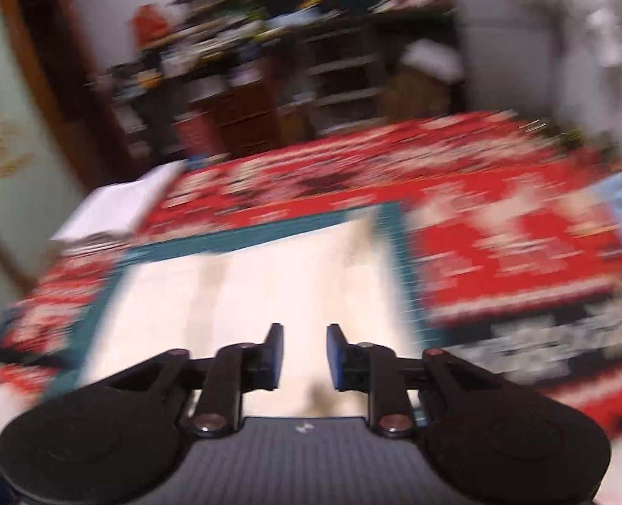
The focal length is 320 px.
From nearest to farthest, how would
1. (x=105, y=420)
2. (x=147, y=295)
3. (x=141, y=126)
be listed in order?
(x=105, y=420), (x=147, y=295), (x=141, y=126)

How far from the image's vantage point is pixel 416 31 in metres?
1.295

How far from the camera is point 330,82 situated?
175.1 cm

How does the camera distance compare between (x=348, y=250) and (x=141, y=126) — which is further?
(x=141, y=126)

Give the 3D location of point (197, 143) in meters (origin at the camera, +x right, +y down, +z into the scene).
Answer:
(-0.804, -0.781, 2.055)

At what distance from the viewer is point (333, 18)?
126.2cm

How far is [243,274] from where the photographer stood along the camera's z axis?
0.312 meters

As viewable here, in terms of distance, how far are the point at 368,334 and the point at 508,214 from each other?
0.207 m

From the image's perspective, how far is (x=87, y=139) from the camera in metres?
2.293

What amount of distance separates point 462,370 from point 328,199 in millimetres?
348

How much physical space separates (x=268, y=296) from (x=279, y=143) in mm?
1716

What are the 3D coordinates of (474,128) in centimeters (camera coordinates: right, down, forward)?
(27.9, -21.1, 45.7)

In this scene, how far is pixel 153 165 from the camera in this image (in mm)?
2131

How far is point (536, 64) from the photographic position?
3.513 ft

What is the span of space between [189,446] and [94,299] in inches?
17.94

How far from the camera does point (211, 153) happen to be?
6.757 ft

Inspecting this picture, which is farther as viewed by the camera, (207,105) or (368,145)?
(207,105)

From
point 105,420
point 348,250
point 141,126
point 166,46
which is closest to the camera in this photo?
point 105,420

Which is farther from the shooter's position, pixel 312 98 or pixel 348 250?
pixel 312 98

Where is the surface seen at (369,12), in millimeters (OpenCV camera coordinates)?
(298, -1189, 1209)

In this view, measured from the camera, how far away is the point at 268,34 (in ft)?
4.277

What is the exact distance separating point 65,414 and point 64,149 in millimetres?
2080

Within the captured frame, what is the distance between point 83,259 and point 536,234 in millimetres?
712
